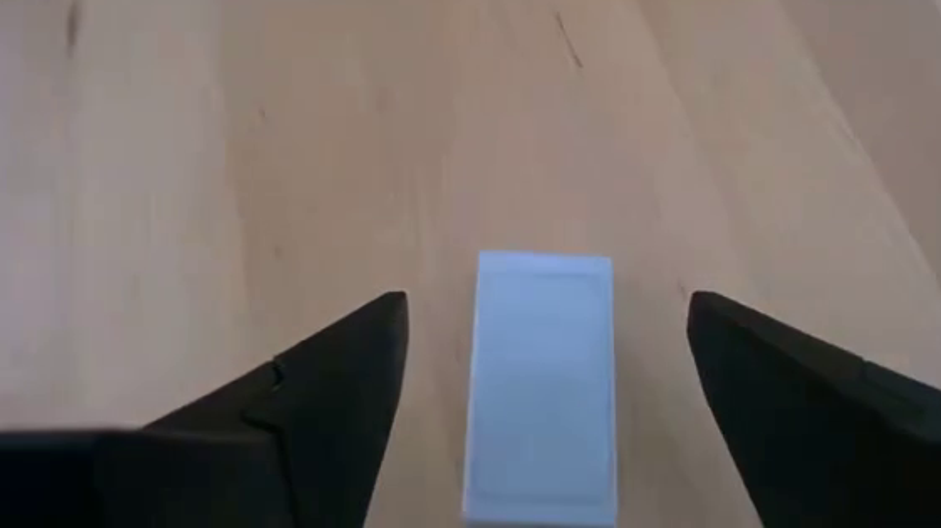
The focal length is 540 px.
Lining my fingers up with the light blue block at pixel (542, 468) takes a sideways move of 0.2 centimeters to the left.
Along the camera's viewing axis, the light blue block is 12.2 centimeters out.
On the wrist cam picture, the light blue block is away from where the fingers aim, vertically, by 3.9 centimeters down.
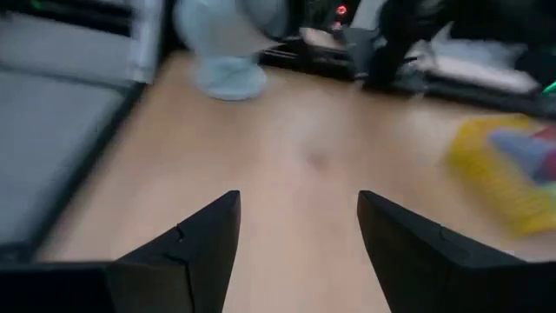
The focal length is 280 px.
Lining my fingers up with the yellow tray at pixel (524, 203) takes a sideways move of 26.3 centimeters to the right.
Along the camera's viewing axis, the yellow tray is 30.7 centimeters out.
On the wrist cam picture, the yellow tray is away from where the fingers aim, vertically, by 10.1 centimeters down.
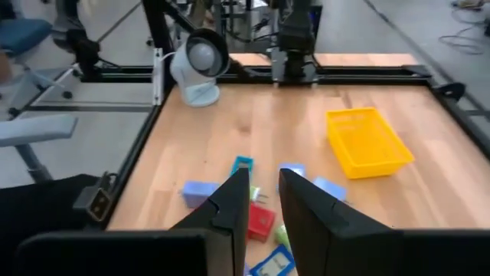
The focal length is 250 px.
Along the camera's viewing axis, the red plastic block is 39.1 centimeters out.
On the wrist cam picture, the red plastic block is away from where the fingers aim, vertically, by 19.6 centimeters down.
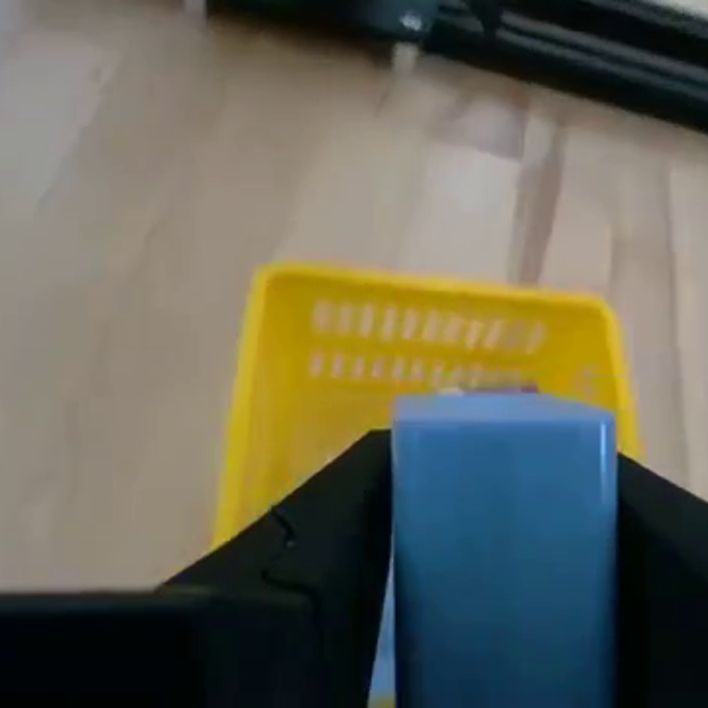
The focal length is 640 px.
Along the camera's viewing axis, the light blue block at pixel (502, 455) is 7.7 centimeters out.
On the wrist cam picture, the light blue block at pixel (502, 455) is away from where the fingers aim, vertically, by 1.7 centimeters up.
